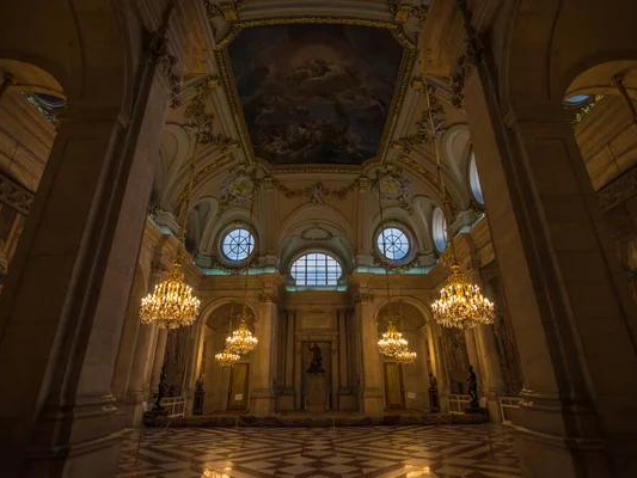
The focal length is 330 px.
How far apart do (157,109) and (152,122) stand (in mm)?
287

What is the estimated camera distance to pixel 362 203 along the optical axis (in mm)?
16498

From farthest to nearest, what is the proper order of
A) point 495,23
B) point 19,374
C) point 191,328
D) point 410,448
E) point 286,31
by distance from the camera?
point 191,328 > point 286,31 > point 410,448 > point 495,23 > point 19,374

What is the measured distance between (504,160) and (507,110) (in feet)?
2.28

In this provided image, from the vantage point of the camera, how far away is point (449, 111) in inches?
437

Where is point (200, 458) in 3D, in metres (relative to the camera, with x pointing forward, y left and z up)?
(5.63, 2.03, -3.76)

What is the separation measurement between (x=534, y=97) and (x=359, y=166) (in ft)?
35.9

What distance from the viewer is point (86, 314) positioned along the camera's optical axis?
3.32 meters

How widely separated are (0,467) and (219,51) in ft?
32.5

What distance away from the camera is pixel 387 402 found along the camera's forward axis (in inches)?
707

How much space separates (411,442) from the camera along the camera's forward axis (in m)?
7.22

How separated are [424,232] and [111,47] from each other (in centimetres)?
1575

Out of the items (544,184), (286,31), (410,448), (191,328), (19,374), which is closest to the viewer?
(19,374)

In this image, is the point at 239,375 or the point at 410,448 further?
the point at 239,375

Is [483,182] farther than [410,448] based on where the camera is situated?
No

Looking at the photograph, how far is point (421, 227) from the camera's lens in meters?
17.5

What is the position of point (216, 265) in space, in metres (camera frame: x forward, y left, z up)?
(18.11, 5.60, -1.48)

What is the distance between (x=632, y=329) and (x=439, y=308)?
4.94 metres

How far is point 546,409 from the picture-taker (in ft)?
10.2

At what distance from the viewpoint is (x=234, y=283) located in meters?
17.6

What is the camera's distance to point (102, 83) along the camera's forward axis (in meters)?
4.27

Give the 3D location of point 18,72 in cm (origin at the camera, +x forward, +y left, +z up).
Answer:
(496, 454, 252)

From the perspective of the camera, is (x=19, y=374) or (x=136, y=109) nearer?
(x=19, y=374)
